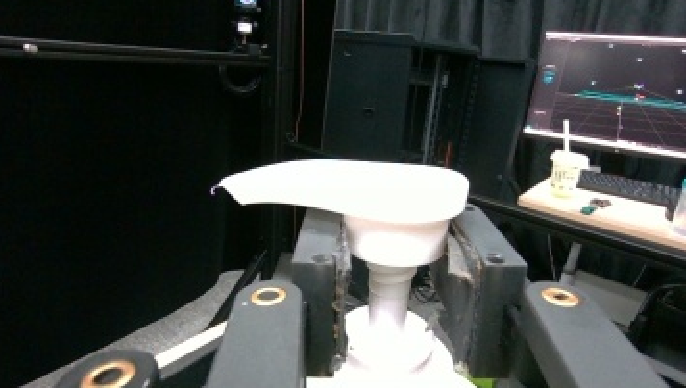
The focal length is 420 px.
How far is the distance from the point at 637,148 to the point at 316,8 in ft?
3.66

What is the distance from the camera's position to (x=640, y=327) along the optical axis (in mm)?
1028

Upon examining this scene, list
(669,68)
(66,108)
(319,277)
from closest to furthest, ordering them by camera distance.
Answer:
(319,277) < (66,108) < (669,68)

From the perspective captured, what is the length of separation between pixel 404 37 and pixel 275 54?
0.44 meters

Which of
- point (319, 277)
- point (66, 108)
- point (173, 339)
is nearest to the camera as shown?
point (319, 277)

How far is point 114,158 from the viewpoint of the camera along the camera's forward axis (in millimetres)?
1214

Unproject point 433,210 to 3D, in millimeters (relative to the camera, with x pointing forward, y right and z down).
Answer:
(89, 19, 4)

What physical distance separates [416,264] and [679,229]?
1.20 m

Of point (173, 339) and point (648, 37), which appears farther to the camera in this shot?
point (173, 339)

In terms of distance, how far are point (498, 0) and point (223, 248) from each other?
1.59m

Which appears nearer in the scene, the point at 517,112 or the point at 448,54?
the point at 517,112

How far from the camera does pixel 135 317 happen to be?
1.43 metres

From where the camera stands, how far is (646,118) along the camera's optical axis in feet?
4.13

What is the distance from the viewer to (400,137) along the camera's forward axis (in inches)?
60.68

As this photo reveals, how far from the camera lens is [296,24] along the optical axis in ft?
4.58

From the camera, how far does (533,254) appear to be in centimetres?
192.0

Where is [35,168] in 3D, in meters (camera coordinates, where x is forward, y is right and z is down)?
(1.069, -0.774, -0.065)

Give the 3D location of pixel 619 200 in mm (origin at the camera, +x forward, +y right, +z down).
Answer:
(1208, 821, 20)

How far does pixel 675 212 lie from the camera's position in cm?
99.7

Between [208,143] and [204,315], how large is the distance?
0.66 metres

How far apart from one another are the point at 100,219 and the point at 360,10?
1664 millimetres

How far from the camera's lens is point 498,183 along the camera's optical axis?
5.027 feet
